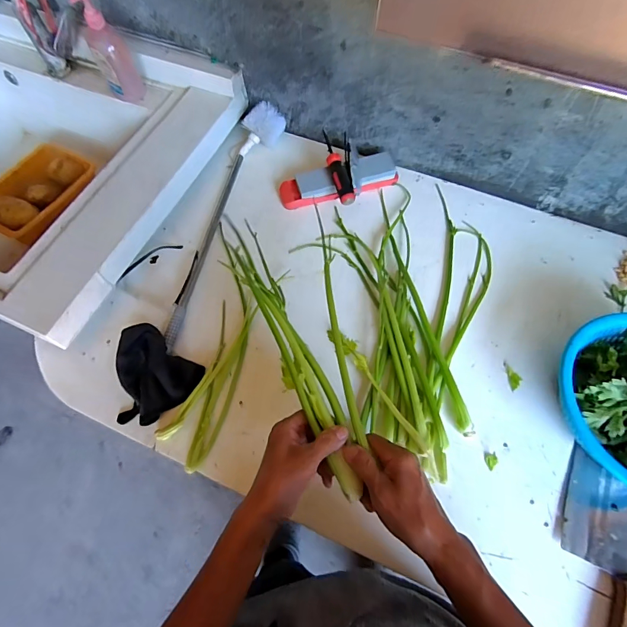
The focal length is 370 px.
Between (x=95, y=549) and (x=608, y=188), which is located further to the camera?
(x=95, y=549)

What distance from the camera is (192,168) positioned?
2.432ft

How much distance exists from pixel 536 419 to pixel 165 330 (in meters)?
0.61

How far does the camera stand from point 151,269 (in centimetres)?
70.1

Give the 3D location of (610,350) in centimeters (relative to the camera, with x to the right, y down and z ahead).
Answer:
(44.9, 5.6, 56.2)

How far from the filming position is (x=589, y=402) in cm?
53.5

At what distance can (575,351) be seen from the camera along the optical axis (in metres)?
0.53

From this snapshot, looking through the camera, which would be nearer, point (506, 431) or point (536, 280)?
point (506, 431)

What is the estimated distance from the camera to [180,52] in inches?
30.92

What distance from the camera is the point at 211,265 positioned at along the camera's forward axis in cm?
68.2

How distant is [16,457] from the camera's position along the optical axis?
133.3 centimetres

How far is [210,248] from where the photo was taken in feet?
2.30

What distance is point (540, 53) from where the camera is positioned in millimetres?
270

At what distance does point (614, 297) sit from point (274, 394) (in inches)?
24.73

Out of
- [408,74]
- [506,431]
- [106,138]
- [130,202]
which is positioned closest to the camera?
[506,431]

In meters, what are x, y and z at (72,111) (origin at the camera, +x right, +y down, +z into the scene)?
(-0.720, -0.602, 1.107)

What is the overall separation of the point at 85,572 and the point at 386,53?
1.63 meters

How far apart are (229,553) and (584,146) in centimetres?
77.4

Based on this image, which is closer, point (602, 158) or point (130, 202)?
point (602, 158)

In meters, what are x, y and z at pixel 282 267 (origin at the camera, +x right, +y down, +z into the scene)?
(-0.058, -0.085, 0.687)

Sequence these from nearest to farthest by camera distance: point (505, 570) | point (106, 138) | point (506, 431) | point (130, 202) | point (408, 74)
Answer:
1. point (505, 570)
2. point (506, 431)
3. point (408, 74)
4. point (130, 202)
5. point (106, 138)

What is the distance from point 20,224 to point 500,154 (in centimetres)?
100.0

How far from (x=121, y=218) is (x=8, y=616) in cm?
135.8
